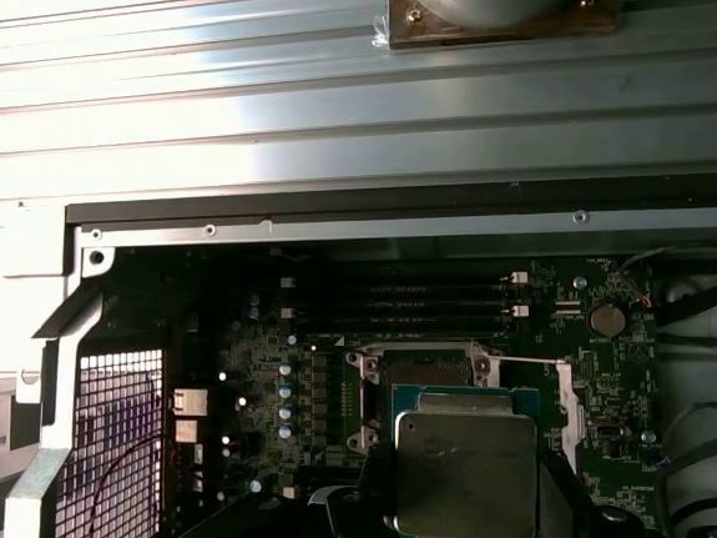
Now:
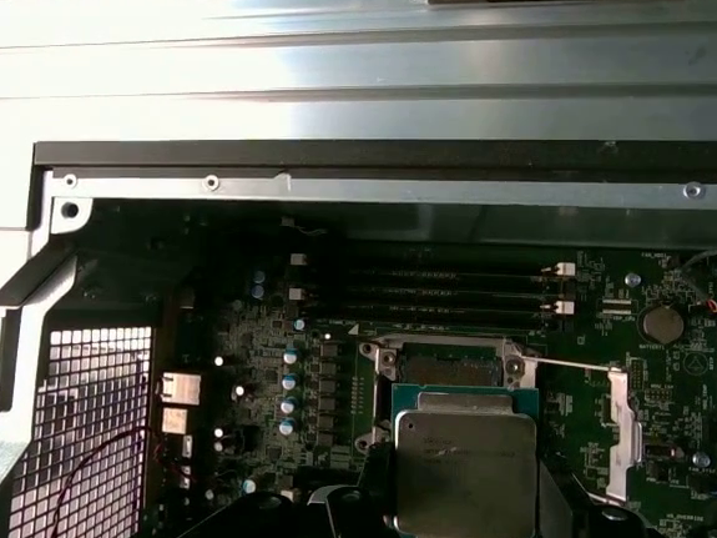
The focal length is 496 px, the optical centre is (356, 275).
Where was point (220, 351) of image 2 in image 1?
[223, 367]
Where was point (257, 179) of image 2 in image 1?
[246, 225]
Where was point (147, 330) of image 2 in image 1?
[158, 352]
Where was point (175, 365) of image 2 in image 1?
[184, 382]
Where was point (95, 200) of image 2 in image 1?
[116, 248]
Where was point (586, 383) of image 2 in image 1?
[545, 376]
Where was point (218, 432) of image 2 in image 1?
[225, 439]
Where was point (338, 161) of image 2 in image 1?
[308, 209]
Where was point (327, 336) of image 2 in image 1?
[314, 348]
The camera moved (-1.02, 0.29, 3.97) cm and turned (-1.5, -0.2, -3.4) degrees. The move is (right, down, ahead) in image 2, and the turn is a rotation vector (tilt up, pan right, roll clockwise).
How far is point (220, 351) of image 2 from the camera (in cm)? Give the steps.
In image 1: (223, 367)
Lens distortion: small
With the camera's turn undone = (223, 367) rotated by (1.5, 0.2, 3.4) degrees = (221, 346)
Parallax in y = 346 − 351 = -5 px, too small to triangulate
Depth by eye ≈ 30.4 cm
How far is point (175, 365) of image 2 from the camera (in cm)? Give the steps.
In image 1: (184, 382)
Lens distortion: small
With the camera's turn undone = (184, 382) rotated by (1.5, 0.2, 3.4) degrees = (181, 358)
Parallax in y = 358 − 365 = -7 px, too small to triangulate
Depth by eye ≈ 28.9 cm
